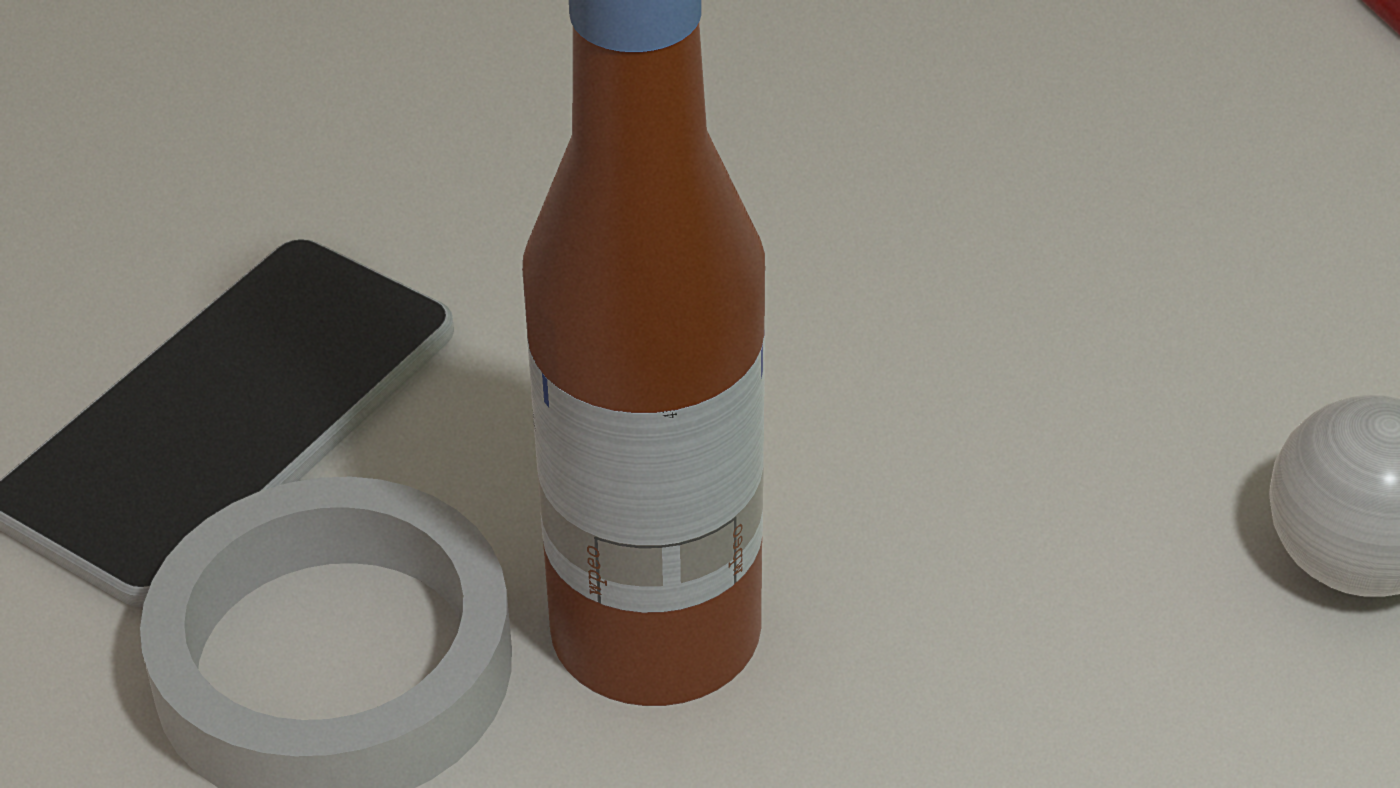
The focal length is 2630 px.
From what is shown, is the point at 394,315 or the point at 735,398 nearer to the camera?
the point at 735,398

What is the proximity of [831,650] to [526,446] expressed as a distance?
12.0cm

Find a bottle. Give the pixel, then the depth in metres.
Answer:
[647, 371], 0.634 metres

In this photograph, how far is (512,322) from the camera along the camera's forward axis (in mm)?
835

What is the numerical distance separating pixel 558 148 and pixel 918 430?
177 mm

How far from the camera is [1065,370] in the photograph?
817 millimetres

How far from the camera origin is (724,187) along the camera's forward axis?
627 millimetres

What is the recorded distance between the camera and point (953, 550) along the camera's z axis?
0.765 metres

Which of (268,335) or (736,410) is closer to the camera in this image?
(736,410)

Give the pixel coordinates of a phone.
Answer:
[221, 413]

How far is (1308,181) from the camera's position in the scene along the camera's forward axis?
88.0 cm

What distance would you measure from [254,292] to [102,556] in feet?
0.378

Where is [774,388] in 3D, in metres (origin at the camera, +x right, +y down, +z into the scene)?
(0.023, -0.002, 0.813)

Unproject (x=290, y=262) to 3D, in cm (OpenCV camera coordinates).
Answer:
(-13.1, -4.2, 84.3)

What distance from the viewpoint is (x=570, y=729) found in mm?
720

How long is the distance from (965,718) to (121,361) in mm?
291

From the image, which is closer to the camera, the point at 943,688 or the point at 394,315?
the point at 943,688

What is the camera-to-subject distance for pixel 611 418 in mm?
647

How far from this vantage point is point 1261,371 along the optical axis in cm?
81.6
